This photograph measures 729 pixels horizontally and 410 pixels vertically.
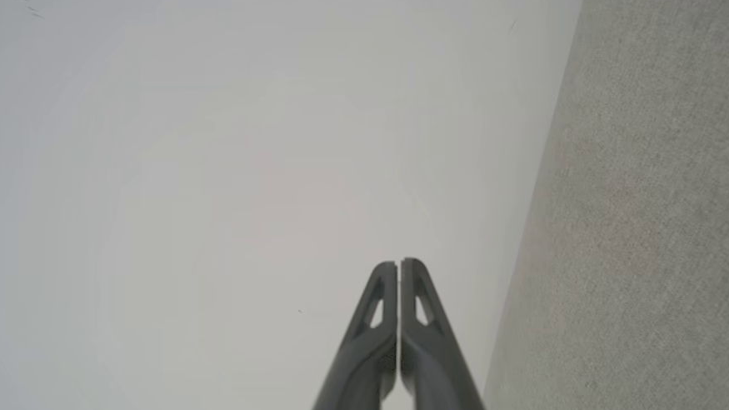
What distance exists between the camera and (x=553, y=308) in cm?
33.3

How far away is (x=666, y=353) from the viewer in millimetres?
195

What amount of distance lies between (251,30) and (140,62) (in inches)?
5.41

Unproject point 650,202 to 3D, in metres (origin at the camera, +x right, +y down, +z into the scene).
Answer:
(0.154, -0.001, 0.211)

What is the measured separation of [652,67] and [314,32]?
1.183 feet

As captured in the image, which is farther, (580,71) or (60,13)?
(60,13)

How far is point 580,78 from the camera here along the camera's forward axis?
0.31 meters

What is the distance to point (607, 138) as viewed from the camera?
0.26m

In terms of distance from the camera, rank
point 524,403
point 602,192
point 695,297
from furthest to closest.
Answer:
point 524,403 > point 602,192 > point 695,297

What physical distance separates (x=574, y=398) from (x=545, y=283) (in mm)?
97

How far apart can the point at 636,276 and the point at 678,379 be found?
0.184ft

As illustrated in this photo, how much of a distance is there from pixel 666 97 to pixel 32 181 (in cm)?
68.3

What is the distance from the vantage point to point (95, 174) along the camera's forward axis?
0.55 m

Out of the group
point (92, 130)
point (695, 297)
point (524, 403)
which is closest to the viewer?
point (695, 297)

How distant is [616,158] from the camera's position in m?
0.25

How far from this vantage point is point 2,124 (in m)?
0.52

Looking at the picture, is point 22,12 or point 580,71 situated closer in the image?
point 580,71

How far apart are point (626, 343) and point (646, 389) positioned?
0.086ft

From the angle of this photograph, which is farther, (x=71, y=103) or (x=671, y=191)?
(x=71, y=103)

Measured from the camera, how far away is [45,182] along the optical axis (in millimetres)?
549

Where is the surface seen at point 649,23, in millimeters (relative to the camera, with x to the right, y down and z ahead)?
(162, -103, 219)

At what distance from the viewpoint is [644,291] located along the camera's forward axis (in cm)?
21.3

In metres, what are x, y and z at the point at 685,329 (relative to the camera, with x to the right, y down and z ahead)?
(0.152, 0.059, 0.183)
